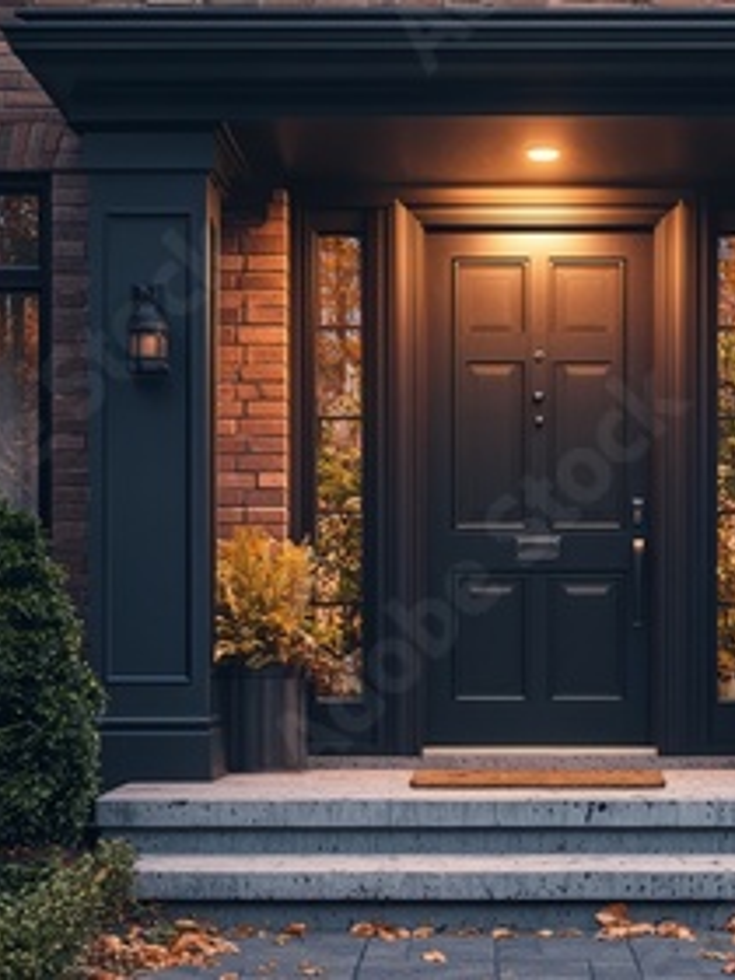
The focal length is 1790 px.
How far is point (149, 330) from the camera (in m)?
7.941
